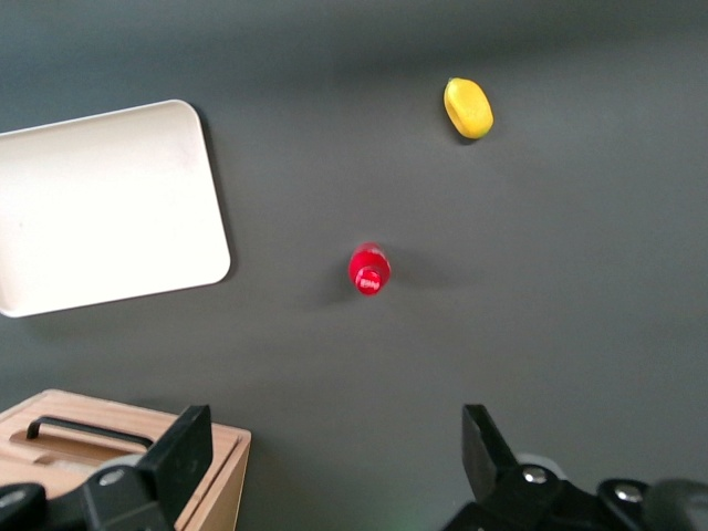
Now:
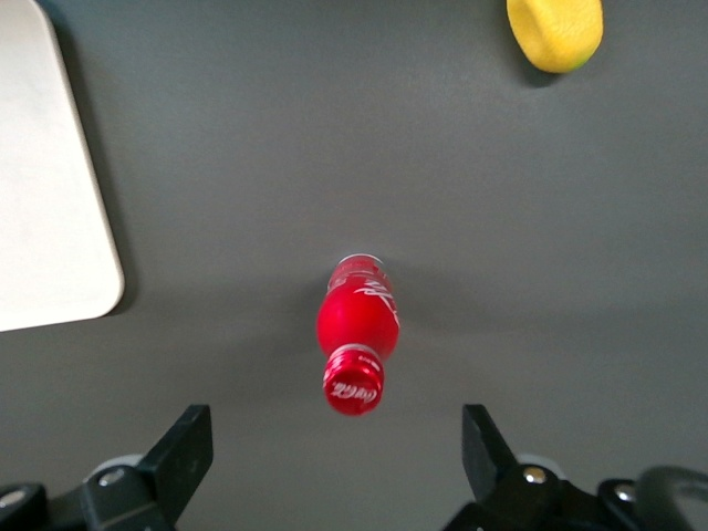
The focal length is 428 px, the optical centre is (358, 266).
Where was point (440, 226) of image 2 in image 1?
[414, 224]
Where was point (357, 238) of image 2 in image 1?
[367, 232]
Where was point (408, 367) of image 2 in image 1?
[399, 309]
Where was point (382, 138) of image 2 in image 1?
[379, 175]
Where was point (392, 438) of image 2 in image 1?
[390, 355]
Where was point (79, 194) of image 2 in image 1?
[207, 210]
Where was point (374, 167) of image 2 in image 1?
[375, 191]
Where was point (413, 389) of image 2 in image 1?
[402, 323]
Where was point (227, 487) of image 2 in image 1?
[289, 390]
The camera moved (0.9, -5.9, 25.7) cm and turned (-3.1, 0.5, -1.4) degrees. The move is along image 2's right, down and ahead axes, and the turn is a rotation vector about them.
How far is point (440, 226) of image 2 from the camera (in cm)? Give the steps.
Same point in image 1: (414, 224)
Lens distortion: small
With the camera's turn undone = (414, 224) rotated by (3.1, -0.5, 1.4) degrees = (412, 202)
Parallax in x = 412 − 440 = -28 px
Pixels from centre = 412 − 358 = 54 px
Depth = (focal length × move right − pixels from centre × move ahead) ÷ parallax = (428 × 0.9 − 54 × 25.7) ÷ (-28) = (385.2 − 1387.8) ÷ (-28) = -1002.6 ÷ (-28) = 35.8 cm
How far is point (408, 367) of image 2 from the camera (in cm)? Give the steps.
Same point in image 1: (399, 309)
Lens distortion: small
With the camera's turn undone = (399, 309) rotated by (3.1, -0.5, 1.4) degrees = (394, 287)
Parallax in y = 287 − 367 = -80 px
Pixels from centre = 287 − 266 = 21 px
Depth = (focal length × move down − pixels from centre × move ahead) ÷ parallax = (428 × (-5.9) − 21 × 25.7) ÷ (-80) = (-2525.2 − 539.7) ÷ (-80) = -3064.9 ÷ (-80) = 38.3 cm
